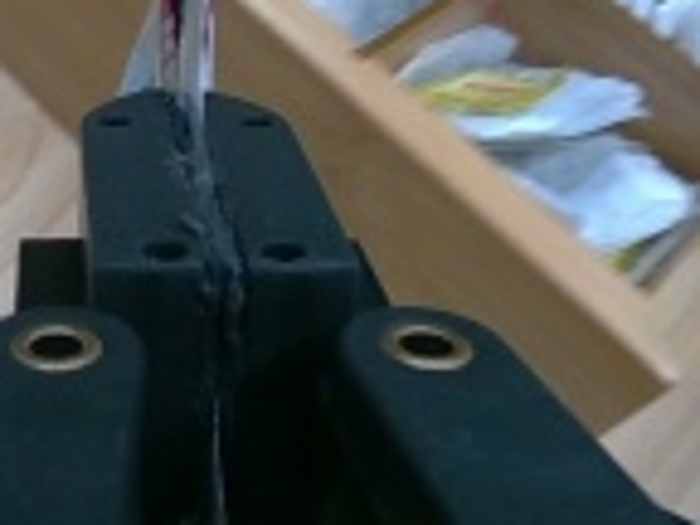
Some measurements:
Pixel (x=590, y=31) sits 25.6cm from the camera.
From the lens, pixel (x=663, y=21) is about 26.8cm away.
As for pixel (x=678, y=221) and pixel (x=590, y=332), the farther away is pixel (x=678, y=221).
